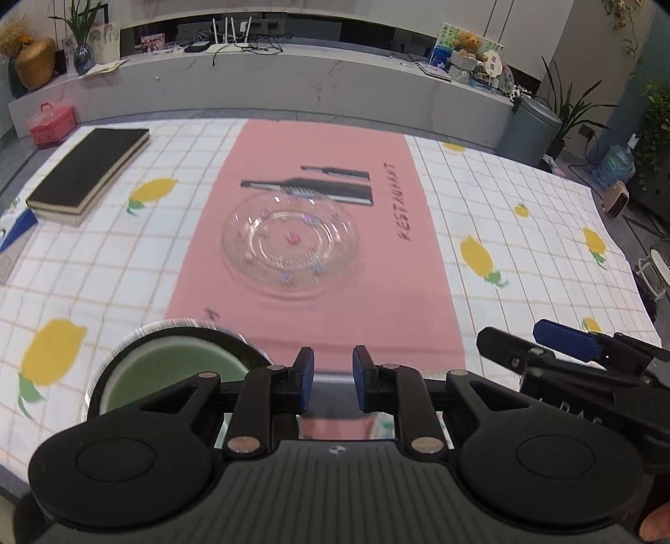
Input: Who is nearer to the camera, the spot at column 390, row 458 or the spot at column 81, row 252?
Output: The spot at column 390, row 458
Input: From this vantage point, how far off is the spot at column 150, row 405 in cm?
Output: ~7.1 cm
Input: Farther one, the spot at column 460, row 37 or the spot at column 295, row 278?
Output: The spot at column 460, row 37
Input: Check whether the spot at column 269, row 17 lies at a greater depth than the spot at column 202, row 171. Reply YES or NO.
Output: YES
